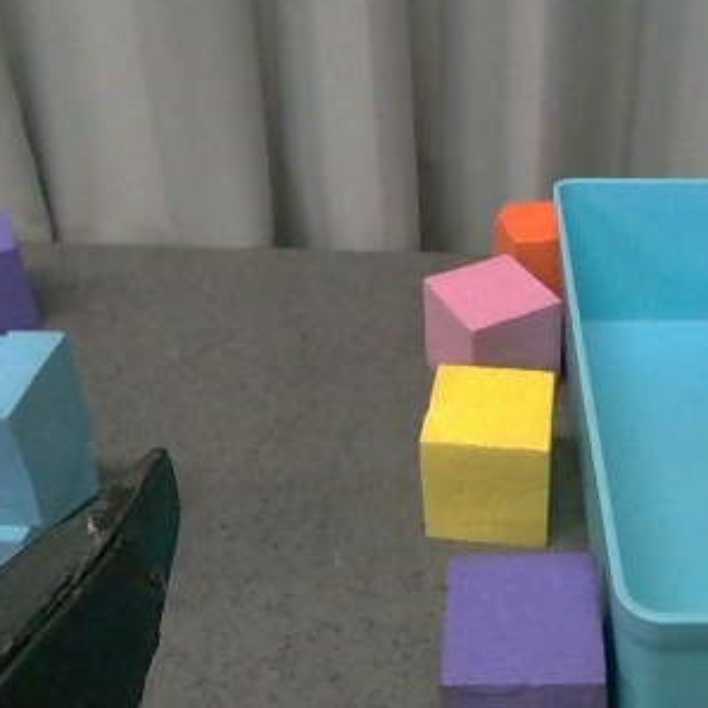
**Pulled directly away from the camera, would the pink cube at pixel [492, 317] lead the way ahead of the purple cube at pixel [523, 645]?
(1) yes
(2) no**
1

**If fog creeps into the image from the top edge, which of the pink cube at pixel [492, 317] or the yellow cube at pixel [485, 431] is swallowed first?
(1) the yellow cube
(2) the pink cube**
2

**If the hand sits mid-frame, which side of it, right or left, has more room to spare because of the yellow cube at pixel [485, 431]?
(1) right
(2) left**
2

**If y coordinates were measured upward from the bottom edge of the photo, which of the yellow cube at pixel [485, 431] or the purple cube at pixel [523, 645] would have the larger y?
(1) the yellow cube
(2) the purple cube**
1

